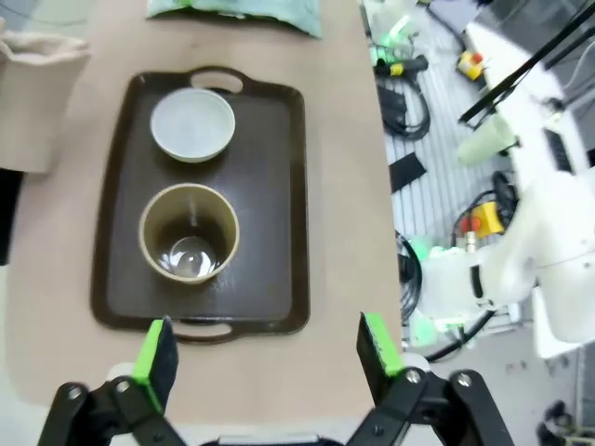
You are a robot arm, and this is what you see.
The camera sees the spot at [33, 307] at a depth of 35.0 cm.
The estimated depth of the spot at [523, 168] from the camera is 89.4 cm.
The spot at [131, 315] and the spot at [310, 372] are 25.6 cm apart.
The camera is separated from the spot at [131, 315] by 39.3 cm.
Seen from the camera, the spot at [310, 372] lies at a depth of 44.9 cm.
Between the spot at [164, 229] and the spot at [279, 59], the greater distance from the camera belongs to the spot at [279, 59].
